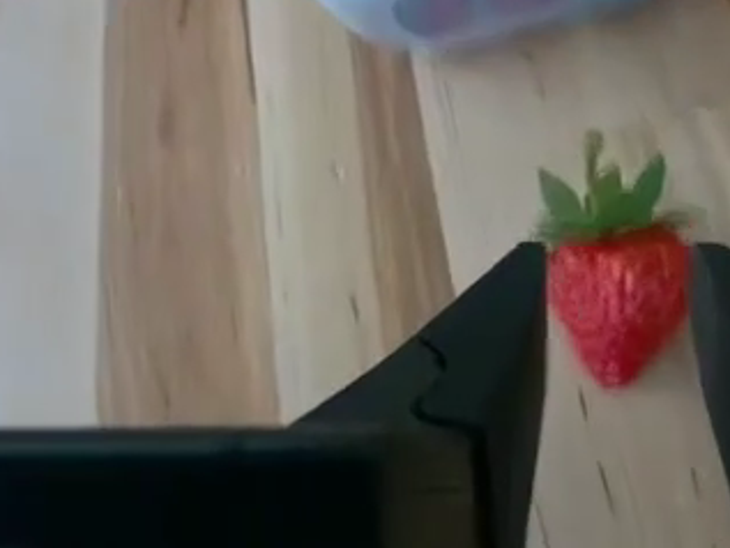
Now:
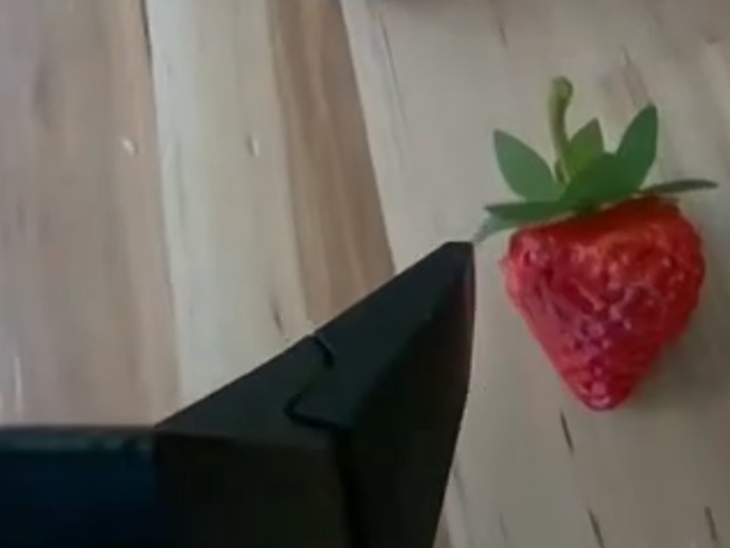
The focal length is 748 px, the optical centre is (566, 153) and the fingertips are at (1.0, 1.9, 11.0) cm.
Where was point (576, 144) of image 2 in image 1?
[602, 183]
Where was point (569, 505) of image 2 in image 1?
[584, 460]
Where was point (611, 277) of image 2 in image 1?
[626, 283]
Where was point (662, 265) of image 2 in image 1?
[663, 276]
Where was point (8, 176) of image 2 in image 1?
[137, 189]
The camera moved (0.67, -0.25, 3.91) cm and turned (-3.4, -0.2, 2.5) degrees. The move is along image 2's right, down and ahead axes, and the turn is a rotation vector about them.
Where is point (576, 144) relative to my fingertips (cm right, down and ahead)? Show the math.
Match in image 1: (602, 183)
Lens distortion: small
Without the rotation = (602, 183) rotated by (3.4, 0.2, -2.5) degrees = (605, 137)
Disparity in x = 605 - 576 = 29 px
Pixels from centre = 605 - 566 = 39 px
Depth = (focal length · move right - pixels from centre · move ahead) / disparity = (748 · 0.67 - 39 · 3.91) / 29 = (501.16 - 152.49) / 29 = 348.67 / 29 = 12.0 cm
Right of the camera = (x - centre x) · depth / focal length = (576 - 566) · 12.0 / 748 = 0.2 cm
Down from the camera = (y - centre y) · depth / focal length = (144 - 153) · 12.0 / 748 = -0.1 cm
From the fingertips = (right, down, depth) - fingertips = (0.2, -0.1, 12.0) - (1.0, 1.9, 11.0) = (-0.8, -2.0, 1.0) cm
Between the fingers? no
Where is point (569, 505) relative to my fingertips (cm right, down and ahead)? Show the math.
Match in image 1: (584, 460)
Lens distortion: small
Without the rotation = (584, 460) rotated by (3.4, 0.2, -2.5) degrees = (598, 408)
Disparity in y = 408 - 505 = -97 px
Pixels from centre = 408 - 153 = 255 px
Depth = (focal length · move down - pixels from centre · move ahead) / disparity = (748 · (-0.25) - 255 · 3.91) / (-97) = (-187 - 997.05) / (-97) = -1184.05 / (-97) = 12.2 cm
Right of the camera = (x - centre x) · depth / focal length = (569 - 566) · 12.2 / 748 = 0.0 cm
Down from the camera = (y - centre y) · depth / focal length = (505 - 153) · 12.2 / 748 = 5.7 cm
From the fingertips = (right, down, depth) - fingertips = (0.0, 5.7, 12.2) - (1.0, 1.9, 11.0) = (-1.0, 3.8, 1.2) cm
Between the fingers? no
